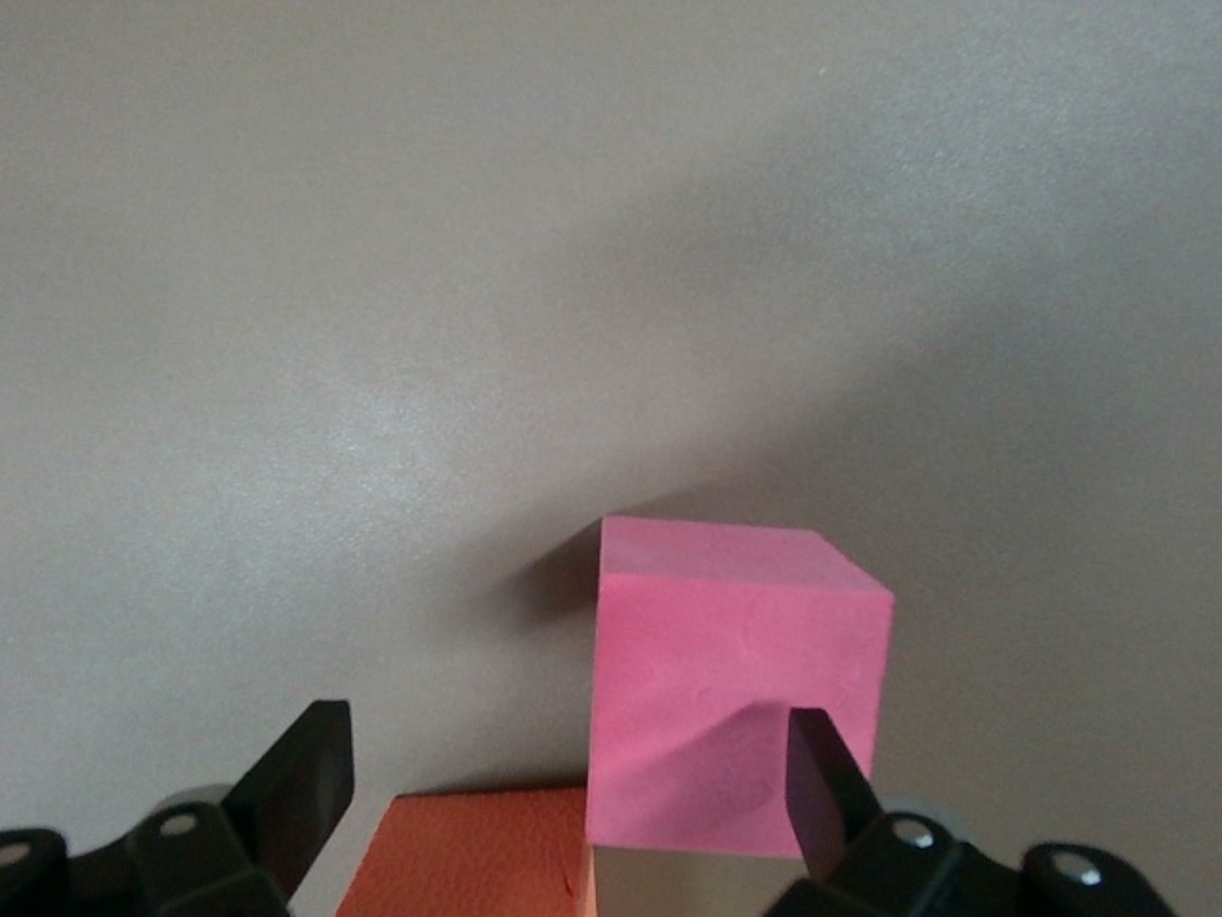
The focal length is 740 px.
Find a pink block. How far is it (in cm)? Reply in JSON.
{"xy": [732, 625], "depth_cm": 15.1}
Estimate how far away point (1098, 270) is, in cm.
19.8
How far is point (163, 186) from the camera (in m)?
0.196
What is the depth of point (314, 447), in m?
0.205
